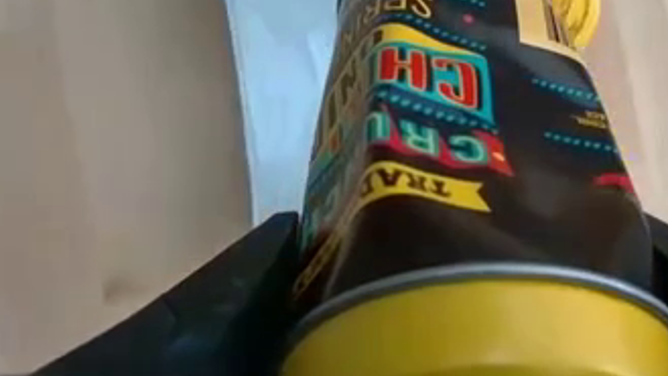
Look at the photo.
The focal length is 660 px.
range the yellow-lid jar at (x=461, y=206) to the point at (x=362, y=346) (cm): 2
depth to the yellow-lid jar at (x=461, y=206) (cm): 7
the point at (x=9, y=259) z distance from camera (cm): 31
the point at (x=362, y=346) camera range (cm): 6
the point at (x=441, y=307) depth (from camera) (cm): 6
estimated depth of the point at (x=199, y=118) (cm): 32
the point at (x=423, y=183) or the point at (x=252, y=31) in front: point at (x=423, y=183)
